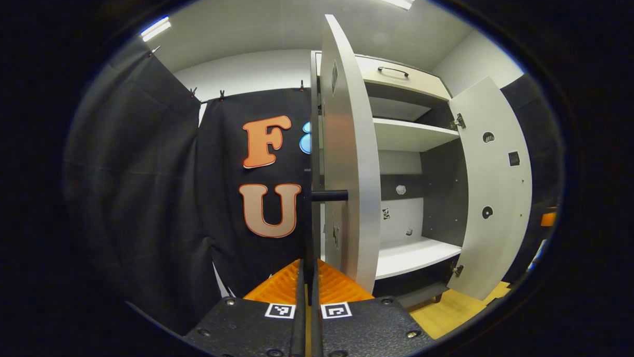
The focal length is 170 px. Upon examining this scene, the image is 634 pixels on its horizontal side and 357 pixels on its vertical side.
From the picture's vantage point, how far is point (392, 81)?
21.3 centimetres

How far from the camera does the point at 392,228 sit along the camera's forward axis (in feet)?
1.208

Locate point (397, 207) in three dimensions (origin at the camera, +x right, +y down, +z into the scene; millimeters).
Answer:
(197, 79, 368)

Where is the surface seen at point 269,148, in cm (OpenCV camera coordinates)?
(-15.7, -11.1, 52.5)

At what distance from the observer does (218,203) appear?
20.92 inches

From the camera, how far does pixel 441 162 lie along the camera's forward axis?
0.956 ft

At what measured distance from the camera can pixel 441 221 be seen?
28.5 centimetres

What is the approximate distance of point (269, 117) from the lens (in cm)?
51.8

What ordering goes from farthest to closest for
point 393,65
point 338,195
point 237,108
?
point 237,108, point 393,65, point 338,195

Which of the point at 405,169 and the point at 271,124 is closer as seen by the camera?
the point at 405,169

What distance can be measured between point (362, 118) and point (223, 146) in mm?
561

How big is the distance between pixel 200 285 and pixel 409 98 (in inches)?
39.69

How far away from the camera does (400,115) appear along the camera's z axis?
0.343 meters

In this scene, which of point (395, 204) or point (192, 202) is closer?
point (395, 204)

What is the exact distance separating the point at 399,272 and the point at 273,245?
44.2 cm

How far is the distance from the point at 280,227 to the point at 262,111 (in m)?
0.459

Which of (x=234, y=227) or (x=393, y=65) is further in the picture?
(x=234, y=227)

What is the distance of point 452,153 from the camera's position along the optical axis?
0.819 feet

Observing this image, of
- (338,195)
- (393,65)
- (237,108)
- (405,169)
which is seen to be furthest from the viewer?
(237,108)

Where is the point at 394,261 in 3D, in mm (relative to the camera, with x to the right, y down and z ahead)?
(139, 165, 238)

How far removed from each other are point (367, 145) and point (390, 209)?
321 millimetres

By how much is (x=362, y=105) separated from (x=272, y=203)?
18.78 inches

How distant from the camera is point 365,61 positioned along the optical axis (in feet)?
0.704
